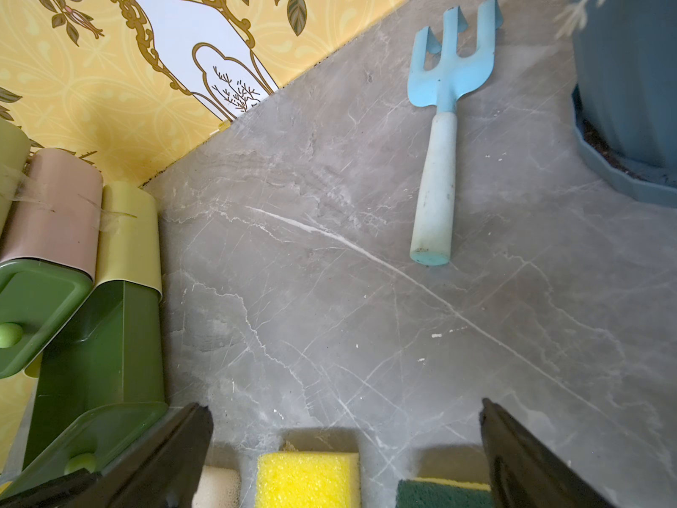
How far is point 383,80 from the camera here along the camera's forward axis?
301 mm

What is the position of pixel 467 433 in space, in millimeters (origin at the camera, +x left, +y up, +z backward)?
(-72, -93, -159)

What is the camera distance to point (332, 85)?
345 mm

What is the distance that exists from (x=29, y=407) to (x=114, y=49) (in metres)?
0.574

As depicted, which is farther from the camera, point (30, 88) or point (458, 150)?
point (30, 88)

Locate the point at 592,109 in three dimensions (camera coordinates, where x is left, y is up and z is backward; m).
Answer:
(-0.136, 0.072, -0.154)

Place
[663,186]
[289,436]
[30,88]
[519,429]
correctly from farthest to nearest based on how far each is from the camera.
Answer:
[30,88], [289,436], [663,186], [519,429]

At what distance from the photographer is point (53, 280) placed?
281mm

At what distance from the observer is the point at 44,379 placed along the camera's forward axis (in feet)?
1.224

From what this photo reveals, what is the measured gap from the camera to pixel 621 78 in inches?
4.65

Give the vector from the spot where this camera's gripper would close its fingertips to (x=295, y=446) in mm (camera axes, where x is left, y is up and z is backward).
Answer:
(31, -81, -115)

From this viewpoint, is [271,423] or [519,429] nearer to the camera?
[519,429]

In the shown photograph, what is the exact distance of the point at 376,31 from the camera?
0.339 metres

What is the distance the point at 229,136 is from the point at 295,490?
1.417 ft

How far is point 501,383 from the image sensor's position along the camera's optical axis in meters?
0.159

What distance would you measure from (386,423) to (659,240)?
175 millimetres

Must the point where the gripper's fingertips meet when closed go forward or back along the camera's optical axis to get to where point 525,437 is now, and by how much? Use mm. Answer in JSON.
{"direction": "back", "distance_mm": 20}

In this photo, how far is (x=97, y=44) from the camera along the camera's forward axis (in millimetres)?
390

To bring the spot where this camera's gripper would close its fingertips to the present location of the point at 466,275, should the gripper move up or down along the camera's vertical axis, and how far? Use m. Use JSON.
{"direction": "up", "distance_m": 0.038}

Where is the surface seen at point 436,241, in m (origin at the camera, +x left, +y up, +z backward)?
(-0.063, 0.008, -0.184)

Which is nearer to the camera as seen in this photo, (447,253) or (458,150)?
(447,253)

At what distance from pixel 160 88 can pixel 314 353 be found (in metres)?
0.462

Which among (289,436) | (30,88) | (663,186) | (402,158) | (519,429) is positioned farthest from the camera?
(30,88)

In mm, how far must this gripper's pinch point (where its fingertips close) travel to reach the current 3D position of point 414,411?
103

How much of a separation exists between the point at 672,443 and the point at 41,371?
60.0cm

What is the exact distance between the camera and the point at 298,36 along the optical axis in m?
0.389

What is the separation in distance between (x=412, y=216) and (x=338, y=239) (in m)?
0.067
